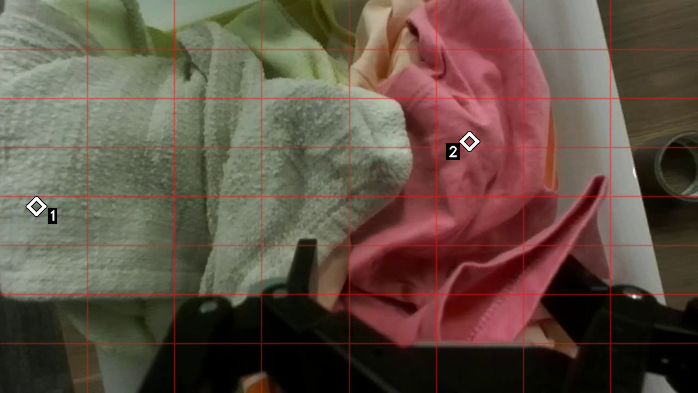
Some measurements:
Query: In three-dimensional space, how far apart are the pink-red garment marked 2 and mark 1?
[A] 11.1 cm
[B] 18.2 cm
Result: B
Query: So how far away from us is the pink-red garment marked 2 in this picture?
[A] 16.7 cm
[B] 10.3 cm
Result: A
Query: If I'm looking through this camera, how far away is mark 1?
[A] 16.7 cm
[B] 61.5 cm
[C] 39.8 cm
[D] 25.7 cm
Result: A
